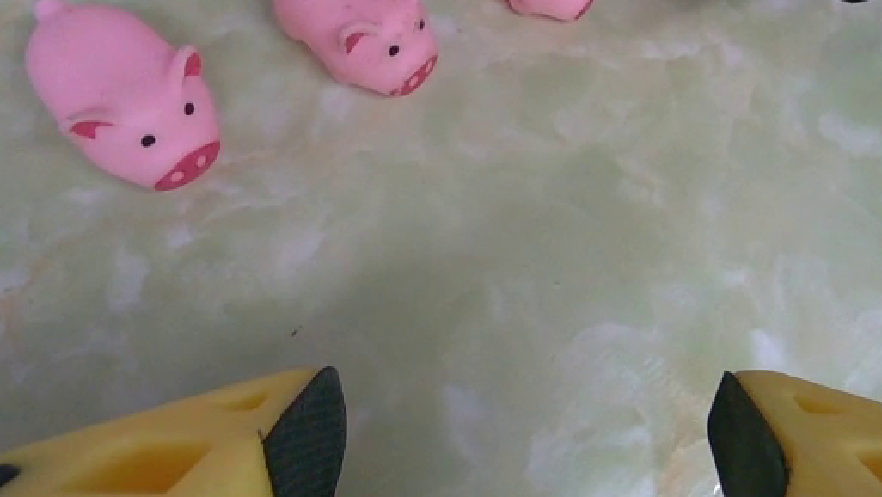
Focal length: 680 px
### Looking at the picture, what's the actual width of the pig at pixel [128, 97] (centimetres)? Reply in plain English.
The pig at pixel [128, 97] is roughly 3.3 cm across.

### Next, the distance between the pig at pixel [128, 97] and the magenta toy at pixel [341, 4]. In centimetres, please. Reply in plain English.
In the real scene, the pig at pixel [128, 97] and the magenta toy at pixel [341, 4] are separated by 5.4 cm, point to point.

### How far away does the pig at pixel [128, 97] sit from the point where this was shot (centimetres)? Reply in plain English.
The camera sees the pig at pixel [128, 97] at a depth of 14.9 cm.

